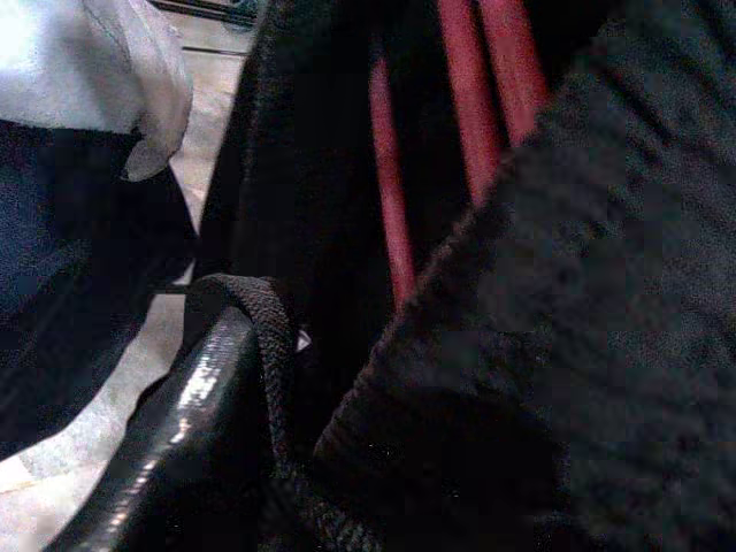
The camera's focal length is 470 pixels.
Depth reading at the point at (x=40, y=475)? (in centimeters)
63.7
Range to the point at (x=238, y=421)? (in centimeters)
6.2
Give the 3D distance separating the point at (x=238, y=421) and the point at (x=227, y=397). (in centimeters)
0.4
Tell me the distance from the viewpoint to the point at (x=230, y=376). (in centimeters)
6.3
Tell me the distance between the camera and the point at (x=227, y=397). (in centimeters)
6.1
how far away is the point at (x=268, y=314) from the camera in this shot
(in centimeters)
6.8
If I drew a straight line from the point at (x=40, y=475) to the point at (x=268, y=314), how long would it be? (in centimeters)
76.6
